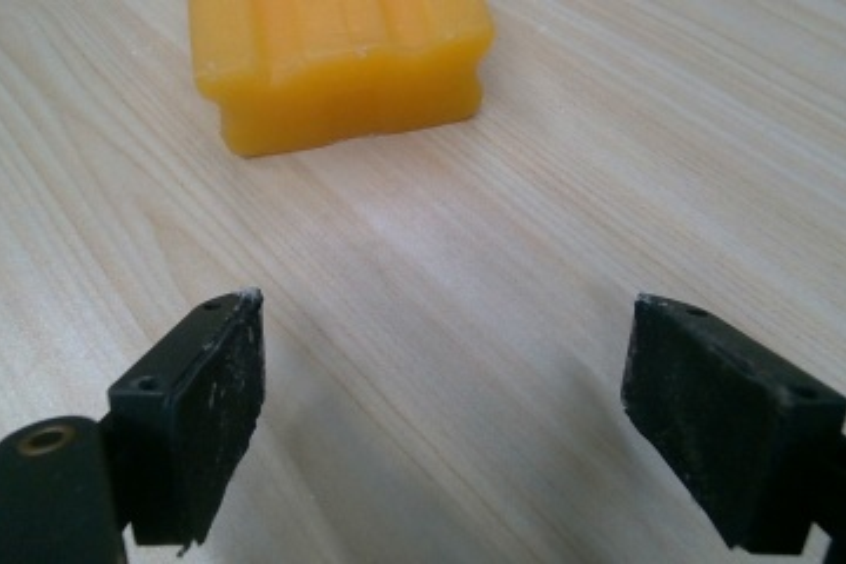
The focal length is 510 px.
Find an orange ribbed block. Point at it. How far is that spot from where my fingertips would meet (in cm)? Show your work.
Where the fingertips would meet: at (434, 311), depth ≈ 11.2 cm
Orange ribbed block: at (323, 71), depth ≈ 11.8 cm
Forward = object depth - fingertip depth = 11.8 - 11.2 = 0.6 cm
Right of the fingertips ≈ -2.5 cm
Down from the fingertips ≈ -5.5 cm
Distance = √(forward² + right² + down²) = √(0.6² + (-2.5)² + (-5.5)²) = 6.1 cm
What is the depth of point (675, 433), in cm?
7.8
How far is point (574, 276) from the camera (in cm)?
12.5
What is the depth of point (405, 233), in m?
0.131
